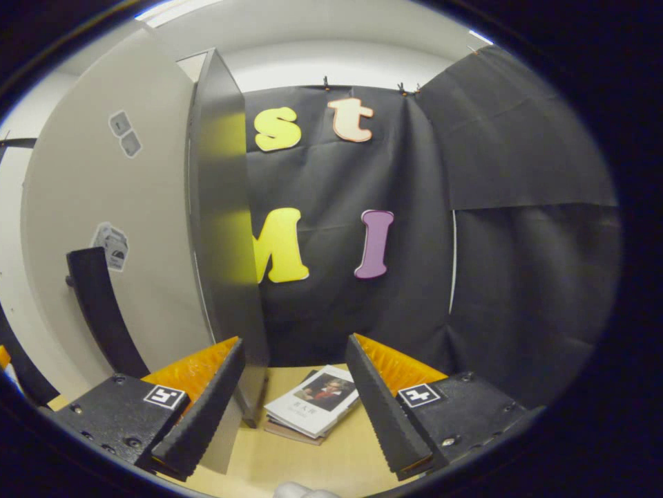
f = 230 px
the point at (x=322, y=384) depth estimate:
20.2 in.
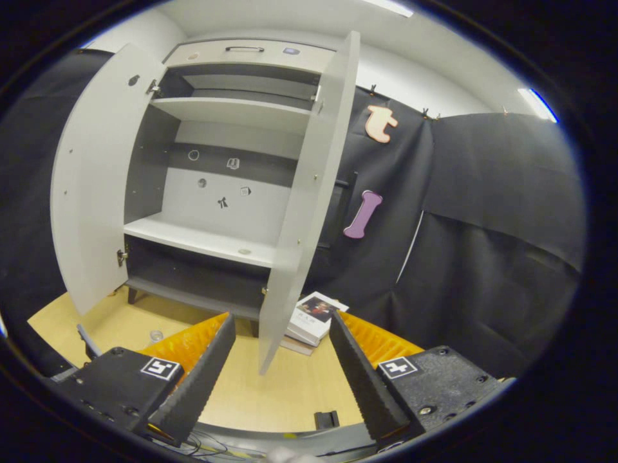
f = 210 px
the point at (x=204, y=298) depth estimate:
23.4 in.
